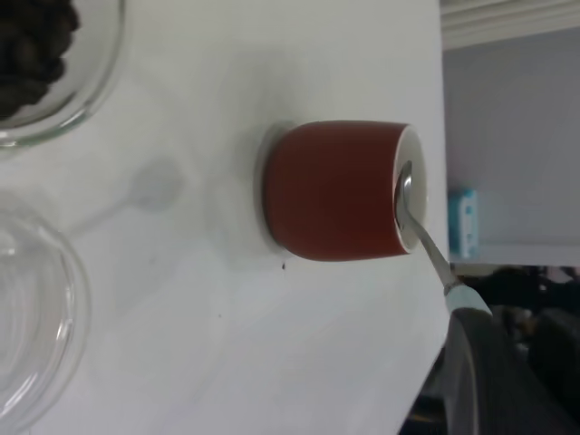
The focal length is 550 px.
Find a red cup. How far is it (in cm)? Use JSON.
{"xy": [331, 191], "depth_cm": 32.4}
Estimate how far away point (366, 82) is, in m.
0.53
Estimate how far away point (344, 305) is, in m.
0.48
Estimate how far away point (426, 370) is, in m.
0.74
